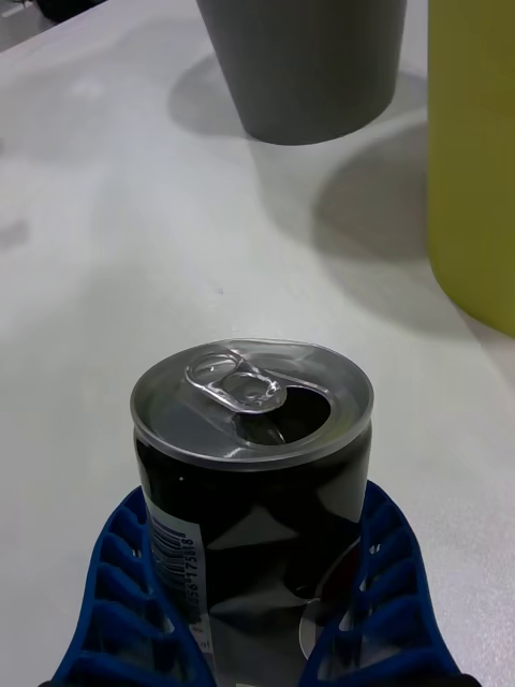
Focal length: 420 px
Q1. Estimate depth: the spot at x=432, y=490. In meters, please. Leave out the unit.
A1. 0.203

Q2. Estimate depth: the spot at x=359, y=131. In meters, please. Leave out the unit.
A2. 0.369

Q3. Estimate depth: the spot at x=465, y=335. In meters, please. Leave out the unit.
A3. 0.242

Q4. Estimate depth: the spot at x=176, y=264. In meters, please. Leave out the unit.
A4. 0.332

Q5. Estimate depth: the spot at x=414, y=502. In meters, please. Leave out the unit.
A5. 0.202

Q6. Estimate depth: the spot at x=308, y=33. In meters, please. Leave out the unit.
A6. 0.305

